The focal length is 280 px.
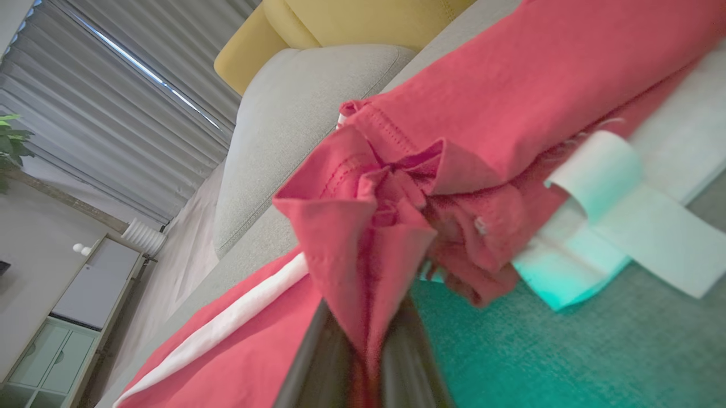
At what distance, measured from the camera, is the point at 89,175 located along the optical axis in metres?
3.04

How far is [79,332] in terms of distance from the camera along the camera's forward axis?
1767 mm

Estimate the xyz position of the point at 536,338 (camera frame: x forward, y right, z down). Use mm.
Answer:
(95, 59, 38)

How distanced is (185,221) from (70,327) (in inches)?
52.04

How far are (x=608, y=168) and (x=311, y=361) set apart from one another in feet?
0.36

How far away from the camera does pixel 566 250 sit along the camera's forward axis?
9.5 centimetres

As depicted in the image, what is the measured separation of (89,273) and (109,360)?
672 mm

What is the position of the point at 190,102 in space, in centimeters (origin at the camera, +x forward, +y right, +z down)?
(301.8, -190.3, -136.1)

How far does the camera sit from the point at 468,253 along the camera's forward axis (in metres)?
0.10

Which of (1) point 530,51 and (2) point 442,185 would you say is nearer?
(2) point 442,185

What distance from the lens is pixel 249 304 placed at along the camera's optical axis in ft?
0.52

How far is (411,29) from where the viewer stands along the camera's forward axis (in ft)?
1.59

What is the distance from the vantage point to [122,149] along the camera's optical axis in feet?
9.96

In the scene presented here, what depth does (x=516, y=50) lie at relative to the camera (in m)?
0.13

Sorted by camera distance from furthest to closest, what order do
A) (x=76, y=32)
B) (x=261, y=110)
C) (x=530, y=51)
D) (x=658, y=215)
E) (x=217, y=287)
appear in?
(x=76, y=32) > (x=261, y=110) > (x=217, y=287) > (x=530, y=51) > (x=658, y=215)

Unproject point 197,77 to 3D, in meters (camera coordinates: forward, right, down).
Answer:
(2.921, -1.768, -1.587)

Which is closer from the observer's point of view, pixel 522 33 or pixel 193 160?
pixel 522 33

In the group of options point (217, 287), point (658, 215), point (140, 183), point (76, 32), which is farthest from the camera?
point (140, 183)

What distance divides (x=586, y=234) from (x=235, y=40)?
2.84 metres

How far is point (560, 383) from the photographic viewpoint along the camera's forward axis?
85 millimetres

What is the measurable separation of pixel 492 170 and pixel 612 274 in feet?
0.17

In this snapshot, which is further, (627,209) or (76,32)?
(76,32)

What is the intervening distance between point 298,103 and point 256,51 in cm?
215.8
